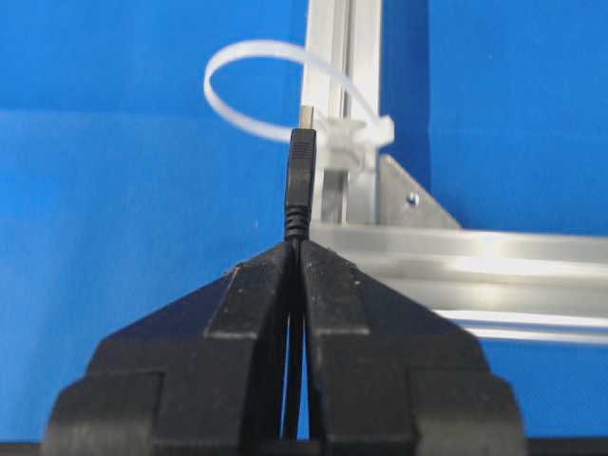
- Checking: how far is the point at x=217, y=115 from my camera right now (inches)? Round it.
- Approximately 10 in.
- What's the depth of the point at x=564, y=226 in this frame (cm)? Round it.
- Close to 23 cm.
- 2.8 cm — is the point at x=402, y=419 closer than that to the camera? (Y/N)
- N
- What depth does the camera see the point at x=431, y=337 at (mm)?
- I'd say 83 mm.
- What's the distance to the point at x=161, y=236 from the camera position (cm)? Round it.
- 24 cm, roughly.
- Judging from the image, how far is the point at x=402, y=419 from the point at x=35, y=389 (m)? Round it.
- My estimate is 0.18 m.
